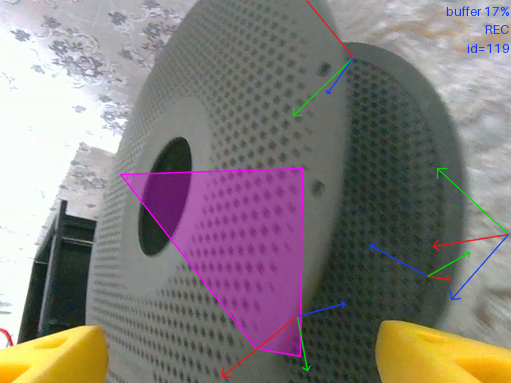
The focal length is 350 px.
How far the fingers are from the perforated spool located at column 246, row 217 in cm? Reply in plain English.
Something like 3.3 centimeters.

